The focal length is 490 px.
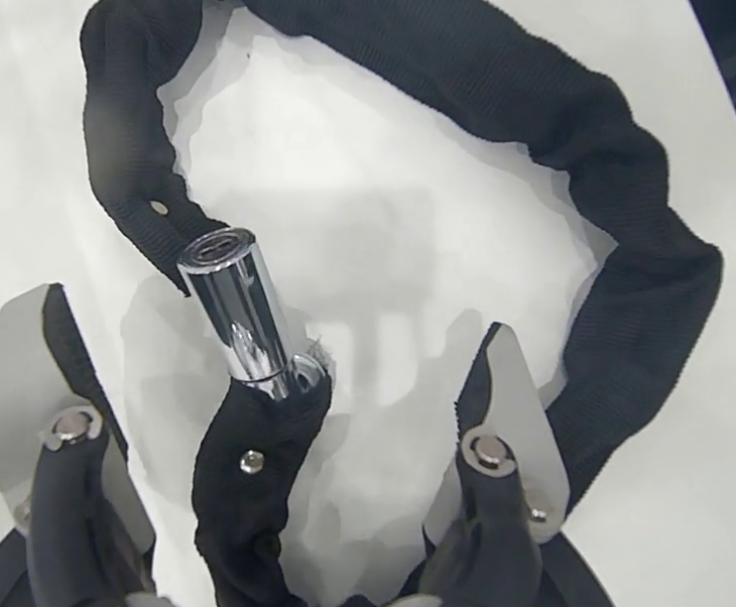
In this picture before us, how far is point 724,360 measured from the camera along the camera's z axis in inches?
6.27

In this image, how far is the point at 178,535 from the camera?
5.70 inches

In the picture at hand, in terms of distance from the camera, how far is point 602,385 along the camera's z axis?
0.139 m

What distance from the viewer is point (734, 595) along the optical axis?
158 millimetres

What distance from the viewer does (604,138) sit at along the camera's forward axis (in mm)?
133

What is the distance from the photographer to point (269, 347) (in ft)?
0.383

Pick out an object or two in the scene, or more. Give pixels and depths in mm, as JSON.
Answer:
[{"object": "chrome lock cylinder", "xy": [239, 316], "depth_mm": 110}]

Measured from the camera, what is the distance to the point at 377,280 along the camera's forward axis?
153 mm

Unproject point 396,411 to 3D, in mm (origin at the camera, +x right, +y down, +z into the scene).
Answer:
(9, 34, 152)

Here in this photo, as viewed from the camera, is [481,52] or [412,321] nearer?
[481,52]

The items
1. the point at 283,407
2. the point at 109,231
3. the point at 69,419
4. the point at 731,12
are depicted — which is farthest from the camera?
the point at 731,12

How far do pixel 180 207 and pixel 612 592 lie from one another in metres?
0.177

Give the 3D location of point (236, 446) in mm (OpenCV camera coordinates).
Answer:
(-36, 39, 127)

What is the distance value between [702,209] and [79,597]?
0.186 meters

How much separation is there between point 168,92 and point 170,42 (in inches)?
0.80

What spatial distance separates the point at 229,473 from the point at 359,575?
5.6 cm

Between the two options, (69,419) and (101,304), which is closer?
(69,419)

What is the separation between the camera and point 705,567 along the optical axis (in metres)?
0.157
